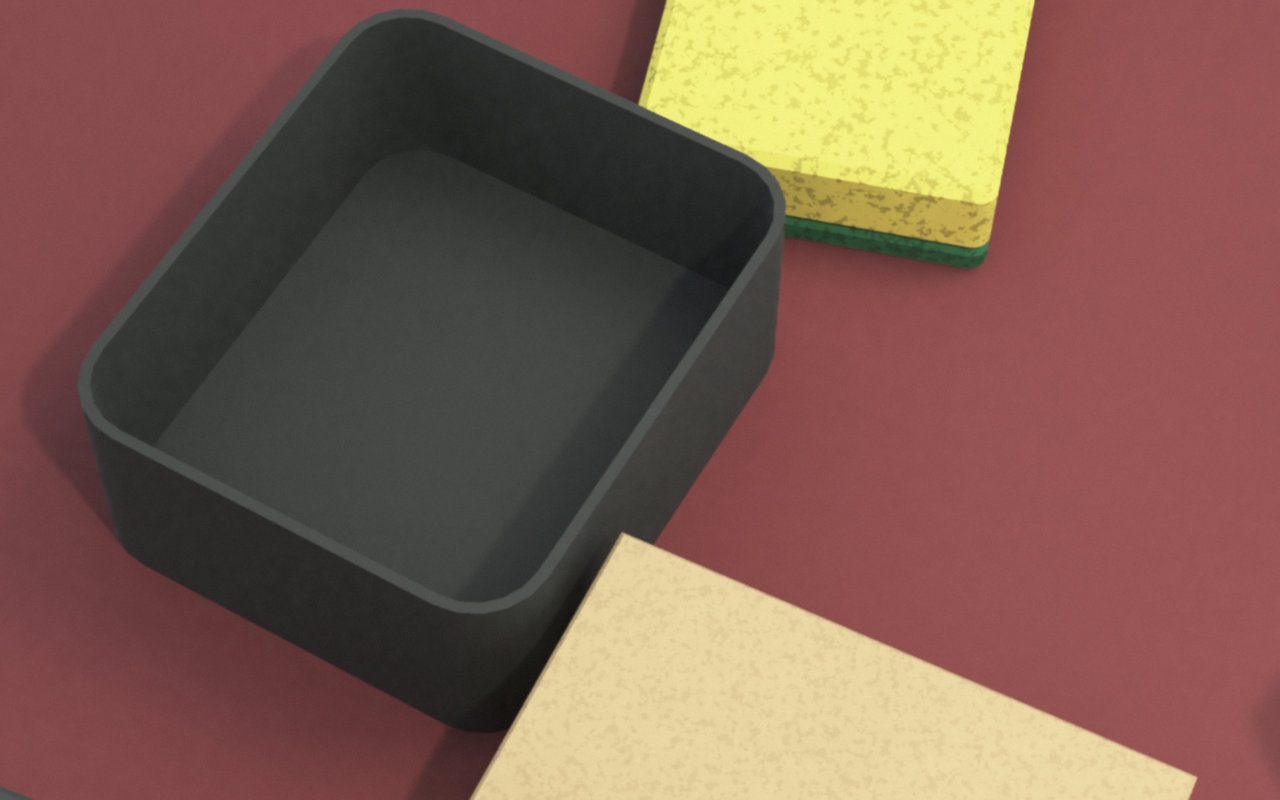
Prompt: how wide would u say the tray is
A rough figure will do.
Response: 4 inches

